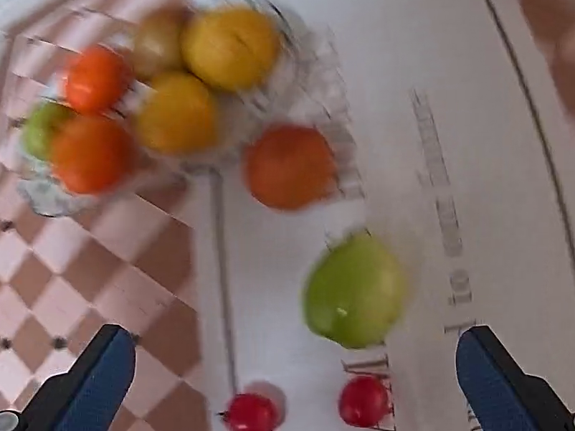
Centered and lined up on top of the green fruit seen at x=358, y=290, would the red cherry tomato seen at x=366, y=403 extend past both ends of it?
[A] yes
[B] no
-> B
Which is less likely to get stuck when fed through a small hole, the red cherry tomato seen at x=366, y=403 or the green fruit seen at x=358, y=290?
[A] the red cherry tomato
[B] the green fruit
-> A
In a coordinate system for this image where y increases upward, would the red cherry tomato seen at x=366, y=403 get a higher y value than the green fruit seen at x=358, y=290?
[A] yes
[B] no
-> B
